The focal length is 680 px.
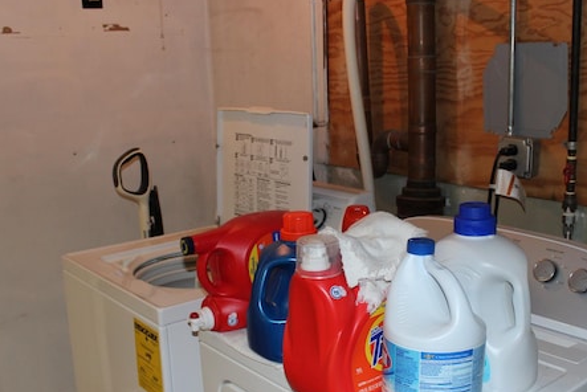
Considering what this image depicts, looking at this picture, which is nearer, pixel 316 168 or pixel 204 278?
pixel 204 278

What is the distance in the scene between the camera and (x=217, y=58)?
291 cm

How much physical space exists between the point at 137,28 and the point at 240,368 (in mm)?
1860

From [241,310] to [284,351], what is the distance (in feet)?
0.83

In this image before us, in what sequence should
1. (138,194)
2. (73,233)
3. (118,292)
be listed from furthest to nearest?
(73,233) > (138,194) > (118,292)

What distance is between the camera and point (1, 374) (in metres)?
2.71

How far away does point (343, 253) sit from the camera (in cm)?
105

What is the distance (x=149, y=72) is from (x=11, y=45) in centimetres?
52

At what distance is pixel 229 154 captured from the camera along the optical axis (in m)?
2.13

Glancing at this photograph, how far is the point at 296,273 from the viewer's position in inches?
43.0

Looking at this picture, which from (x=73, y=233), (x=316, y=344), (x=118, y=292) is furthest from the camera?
(x=73, y=233)

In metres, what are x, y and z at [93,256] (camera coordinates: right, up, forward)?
(-0.56, -0.17, 1.95)

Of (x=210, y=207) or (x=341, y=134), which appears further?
(x=210, y=207)

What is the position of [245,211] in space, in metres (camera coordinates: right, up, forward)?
(-0.14, -0.05, 2.07)

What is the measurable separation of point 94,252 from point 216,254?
0.72 m

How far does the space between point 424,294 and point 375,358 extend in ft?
0.55

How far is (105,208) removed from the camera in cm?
282

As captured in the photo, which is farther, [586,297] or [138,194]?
[138,194]

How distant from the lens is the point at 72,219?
108 inches

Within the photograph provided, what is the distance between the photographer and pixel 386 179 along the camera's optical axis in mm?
2244

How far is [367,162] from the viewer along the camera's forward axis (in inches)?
80.3

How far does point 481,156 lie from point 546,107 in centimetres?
26

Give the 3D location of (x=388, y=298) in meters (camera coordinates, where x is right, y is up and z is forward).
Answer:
(0.14, -0.15, 0.98)
